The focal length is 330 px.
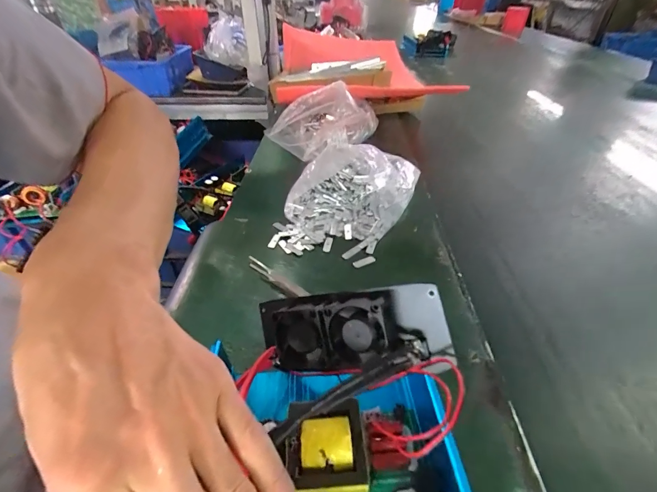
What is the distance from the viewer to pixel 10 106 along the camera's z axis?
0.193 meters

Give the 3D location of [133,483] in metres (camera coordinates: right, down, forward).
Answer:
(-0.070, 0.085, 0.120)

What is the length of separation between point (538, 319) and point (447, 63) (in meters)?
1.021

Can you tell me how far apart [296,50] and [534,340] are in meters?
1.422

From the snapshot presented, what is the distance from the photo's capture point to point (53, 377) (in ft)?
0.426

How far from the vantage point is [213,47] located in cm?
88.4

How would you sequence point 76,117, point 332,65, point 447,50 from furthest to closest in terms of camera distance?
point 447,50, point 332,65, point 76,117

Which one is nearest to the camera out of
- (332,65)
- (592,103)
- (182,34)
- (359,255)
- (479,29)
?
(359,255)

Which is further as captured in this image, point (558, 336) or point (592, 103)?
point (558, 336)

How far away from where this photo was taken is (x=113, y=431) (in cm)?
12.1

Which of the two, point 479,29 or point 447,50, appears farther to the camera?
point 479,29

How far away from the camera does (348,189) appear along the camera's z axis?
47.4 centimetres

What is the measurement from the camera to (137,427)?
125mm

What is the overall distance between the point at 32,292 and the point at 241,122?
0.874 metres

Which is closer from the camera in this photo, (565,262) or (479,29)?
(565,262)

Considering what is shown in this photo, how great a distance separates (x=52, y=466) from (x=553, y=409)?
5.914 feet

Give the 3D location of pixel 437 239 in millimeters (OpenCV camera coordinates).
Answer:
(131, -8, 401)

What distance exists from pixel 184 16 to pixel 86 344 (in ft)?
4.145

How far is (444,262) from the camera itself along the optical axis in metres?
0.372

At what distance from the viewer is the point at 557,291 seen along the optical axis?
1.190 meters

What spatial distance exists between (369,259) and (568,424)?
5.312 feet

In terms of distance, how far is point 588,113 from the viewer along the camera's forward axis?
38.38 inches

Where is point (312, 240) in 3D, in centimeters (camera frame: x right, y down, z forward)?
(-2.0, -0.7, 40.4)
